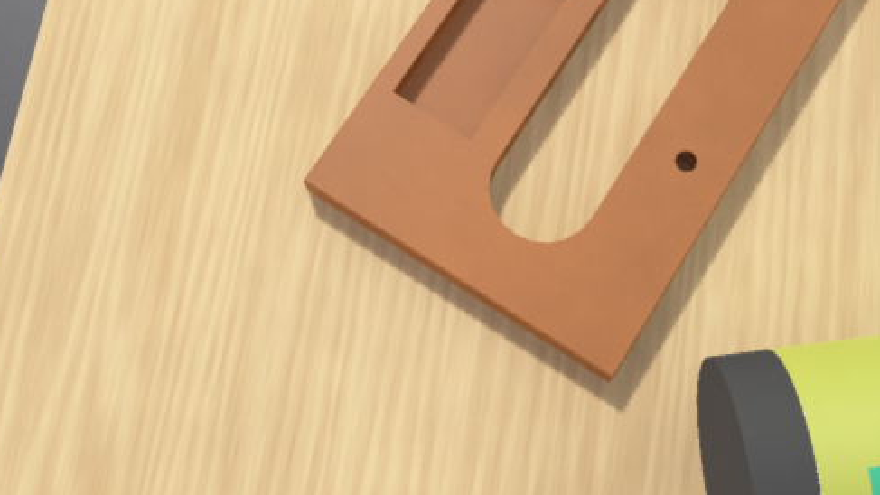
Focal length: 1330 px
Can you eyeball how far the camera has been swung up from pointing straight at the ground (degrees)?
about 12 degrees
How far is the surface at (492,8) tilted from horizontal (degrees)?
about 0 degrees
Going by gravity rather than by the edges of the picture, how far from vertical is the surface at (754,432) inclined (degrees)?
about 72 degrees
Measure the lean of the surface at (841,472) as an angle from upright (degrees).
about 87 degrees
